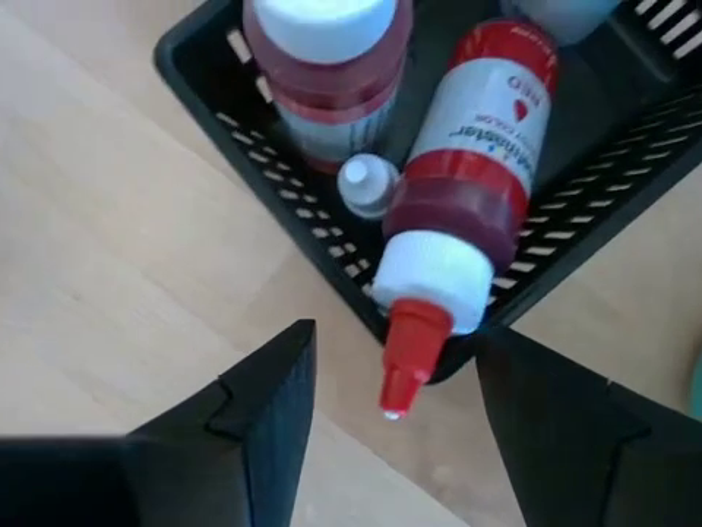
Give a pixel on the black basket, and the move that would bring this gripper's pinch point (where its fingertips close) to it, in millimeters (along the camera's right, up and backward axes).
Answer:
(594,220), offset (52, 29, -13)

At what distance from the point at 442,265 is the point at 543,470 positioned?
0.047 meters

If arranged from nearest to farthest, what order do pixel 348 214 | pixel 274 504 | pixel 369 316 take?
pixel 274 504 < pixel 369 316 < pixel 348 214

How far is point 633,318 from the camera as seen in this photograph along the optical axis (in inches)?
6.61

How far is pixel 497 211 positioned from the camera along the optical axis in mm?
116

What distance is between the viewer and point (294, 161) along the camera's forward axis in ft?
0.539

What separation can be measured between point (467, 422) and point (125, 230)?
141 mm

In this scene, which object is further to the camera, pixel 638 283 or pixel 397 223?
pixel 638 283

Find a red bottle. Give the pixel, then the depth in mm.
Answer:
(468,191), 115 mm

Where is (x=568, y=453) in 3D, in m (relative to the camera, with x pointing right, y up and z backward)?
(0.032, -0.028, -0.069)

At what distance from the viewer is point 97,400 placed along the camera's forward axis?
17.1 centimetres

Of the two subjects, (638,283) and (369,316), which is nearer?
(369,316)

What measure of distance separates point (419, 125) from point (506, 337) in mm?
101

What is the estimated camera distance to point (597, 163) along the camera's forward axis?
6.38 inches

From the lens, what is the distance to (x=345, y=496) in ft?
0.551

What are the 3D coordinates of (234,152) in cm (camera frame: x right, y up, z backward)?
(-3.0, 2.8, -12.2)

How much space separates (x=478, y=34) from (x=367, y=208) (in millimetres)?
65

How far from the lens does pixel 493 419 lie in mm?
96

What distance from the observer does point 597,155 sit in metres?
0.167
